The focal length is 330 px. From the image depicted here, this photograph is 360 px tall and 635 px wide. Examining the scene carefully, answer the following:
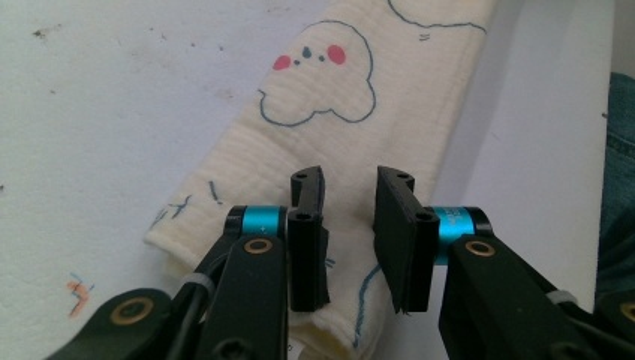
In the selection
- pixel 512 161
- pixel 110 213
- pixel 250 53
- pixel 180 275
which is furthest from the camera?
pixel 250 53

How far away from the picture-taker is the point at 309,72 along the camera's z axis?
12.8 centimetres

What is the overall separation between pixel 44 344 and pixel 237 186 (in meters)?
0.069

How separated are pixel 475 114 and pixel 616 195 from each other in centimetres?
16.7

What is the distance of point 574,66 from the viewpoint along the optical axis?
17.5 cm

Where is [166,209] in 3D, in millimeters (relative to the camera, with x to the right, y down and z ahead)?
(-42, 9, 91)

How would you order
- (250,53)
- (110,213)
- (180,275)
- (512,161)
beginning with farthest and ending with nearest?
1. (250,53)
2. (512,161)
3. (110,213)
4. (180,275)

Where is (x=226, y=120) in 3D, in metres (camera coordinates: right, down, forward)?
(-0.038, -0.025, 0.138)

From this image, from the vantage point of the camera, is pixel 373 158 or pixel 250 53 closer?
pixel 373 158

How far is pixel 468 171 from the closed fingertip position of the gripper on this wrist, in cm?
5.6

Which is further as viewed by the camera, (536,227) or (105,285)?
(536,227)

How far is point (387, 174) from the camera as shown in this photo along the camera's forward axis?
0.307ft

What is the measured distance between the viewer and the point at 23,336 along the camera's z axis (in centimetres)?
9.1

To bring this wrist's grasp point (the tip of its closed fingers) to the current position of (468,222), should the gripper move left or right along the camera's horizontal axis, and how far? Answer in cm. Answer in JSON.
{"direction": "right", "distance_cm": 2.6}

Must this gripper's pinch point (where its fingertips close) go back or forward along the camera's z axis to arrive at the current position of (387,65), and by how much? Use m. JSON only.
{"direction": "forward", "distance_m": 0.036}

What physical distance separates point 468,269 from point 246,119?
82 millimetres

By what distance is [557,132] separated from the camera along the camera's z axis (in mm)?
148

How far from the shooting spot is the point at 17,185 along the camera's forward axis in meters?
0.116

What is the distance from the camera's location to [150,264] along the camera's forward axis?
10.1 cm

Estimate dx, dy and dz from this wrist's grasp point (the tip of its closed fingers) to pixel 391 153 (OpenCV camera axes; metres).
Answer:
(0.017, -0.016, 0.008)

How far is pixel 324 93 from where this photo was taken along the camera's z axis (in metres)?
0.127

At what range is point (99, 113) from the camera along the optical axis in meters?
0.136

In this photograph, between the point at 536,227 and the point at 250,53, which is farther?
the point at 250,53

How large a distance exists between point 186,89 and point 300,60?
0.183 feet

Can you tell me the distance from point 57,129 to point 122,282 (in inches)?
2.95

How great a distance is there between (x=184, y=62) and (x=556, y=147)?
17.6cm

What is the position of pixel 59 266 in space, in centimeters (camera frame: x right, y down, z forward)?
(-8.2, 2.8, 10.2)
